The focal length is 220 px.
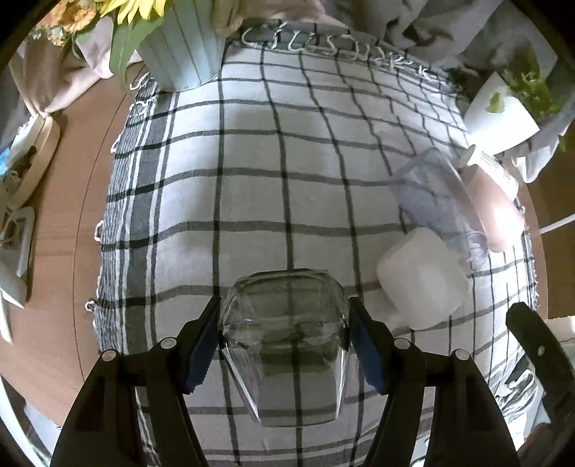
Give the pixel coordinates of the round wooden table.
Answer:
(61,252)

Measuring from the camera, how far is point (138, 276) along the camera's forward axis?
0.16 metres

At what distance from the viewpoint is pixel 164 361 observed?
0.201 ft

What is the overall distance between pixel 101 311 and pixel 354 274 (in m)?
0.24

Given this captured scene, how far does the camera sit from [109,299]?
15.2 centimetres

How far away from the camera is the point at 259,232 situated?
183 mm

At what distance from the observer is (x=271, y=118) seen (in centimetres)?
21.7

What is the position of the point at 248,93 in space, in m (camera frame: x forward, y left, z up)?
(0.224, 0.045, 0.186)

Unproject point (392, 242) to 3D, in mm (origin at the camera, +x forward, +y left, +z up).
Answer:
(198, -105, 1)

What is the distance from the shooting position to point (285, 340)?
0.08m

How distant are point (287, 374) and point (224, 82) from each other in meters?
0.32

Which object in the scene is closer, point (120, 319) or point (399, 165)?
point (120, 319)

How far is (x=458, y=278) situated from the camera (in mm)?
130

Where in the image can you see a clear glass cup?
[284, 345]

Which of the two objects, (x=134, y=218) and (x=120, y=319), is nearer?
(x=120, y=319)

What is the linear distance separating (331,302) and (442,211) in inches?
5.33

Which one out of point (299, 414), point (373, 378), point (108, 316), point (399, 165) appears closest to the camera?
point (373, 378)

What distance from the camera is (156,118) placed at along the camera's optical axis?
7.95 inches

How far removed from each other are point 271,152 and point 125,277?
7.14 inches

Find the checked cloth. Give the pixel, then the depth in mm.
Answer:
(251, 179), 194 mm
